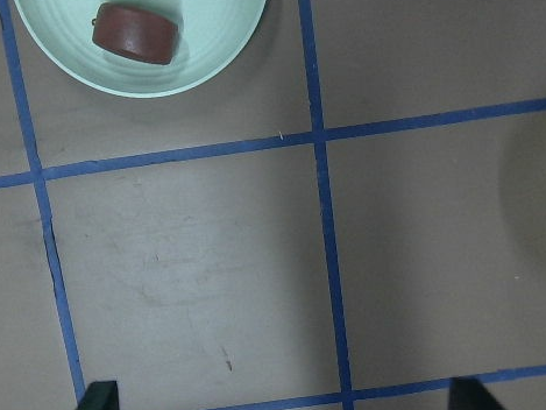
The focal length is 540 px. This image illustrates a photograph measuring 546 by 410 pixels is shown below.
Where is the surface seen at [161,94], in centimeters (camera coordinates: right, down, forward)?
(-8.8, -8.6, 41.7)

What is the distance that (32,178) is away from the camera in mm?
449

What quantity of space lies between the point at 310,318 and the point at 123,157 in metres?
0.217

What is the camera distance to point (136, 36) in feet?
1.293

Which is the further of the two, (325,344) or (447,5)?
(325,344)

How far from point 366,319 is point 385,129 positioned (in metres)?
0.169

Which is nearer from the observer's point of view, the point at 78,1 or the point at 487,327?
the point at 78,1

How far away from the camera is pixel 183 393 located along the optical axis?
19.42 inches

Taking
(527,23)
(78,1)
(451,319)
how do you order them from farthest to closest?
(451,319) → (527,23) → (78,1)

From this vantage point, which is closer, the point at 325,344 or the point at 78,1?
the point at 78,1

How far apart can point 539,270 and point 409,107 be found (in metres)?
0.188

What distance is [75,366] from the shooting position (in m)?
0.483

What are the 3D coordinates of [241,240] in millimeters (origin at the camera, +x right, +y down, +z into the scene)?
(-28, 31, 470)

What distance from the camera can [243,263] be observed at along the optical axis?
47.4 centimetres

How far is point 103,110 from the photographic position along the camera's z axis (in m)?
0.442

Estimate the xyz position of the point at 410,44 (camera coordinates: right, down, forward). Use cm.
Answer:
(11.3, -13.2, 44.8)

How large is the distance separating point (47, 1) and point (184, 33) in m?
0.111

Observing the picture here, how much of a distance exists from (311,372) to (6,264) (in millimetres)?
289

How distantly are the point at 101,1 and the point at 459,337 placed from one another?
0.423 meters

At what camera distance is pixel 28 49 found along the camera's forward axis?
0.430 m

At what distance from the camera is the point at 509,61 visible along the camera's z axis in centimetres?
45.6

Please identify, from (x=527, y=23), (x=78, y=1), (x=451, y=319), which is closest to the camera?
(x=78, y=1)

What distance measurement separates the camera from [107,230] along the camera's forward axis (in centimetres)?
46.1
